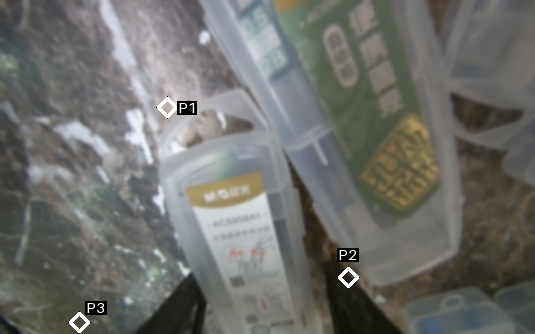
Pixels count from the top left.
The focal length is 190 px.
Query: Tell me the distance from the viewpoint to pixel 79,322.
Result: Approximately 117 millimeters.
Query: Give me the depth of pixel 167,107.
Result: That's 68 millimeters.
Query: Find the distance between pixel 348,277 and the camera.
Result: Approximately 80 millimeters.
